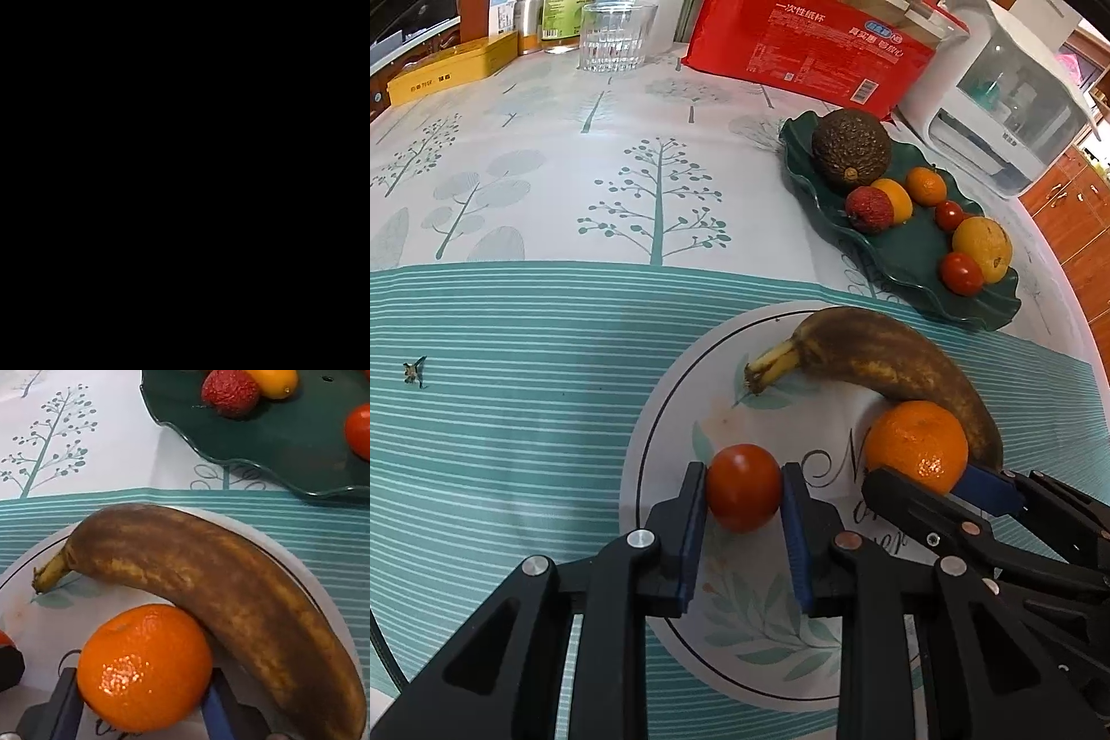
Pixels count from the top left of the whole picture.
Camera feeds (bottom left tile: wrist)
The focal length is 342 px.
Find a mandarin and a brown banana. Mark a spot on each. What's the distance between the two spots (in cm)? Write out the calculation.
Mandarin: at (146, 667), depth: about 9.9 cm
Brown banana: at (225, 610), depth: about 10.8 cm
Gap across the image: about 3.0 cm
Depth gap = 10.8 - 9.9 = 0.9 cm
Total distance = sqrt(gap across the image^2 + depth gap^2) = sqrt(3.0^2 + 0.9^2) = 3.1 cm
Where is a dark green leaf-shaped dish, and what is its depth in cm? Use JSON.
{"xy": [281, 448], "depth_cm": 15.5}
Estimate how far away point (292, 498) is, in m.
0.151
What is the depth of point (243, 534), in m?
0.151
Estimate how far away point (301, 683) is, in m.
0.093
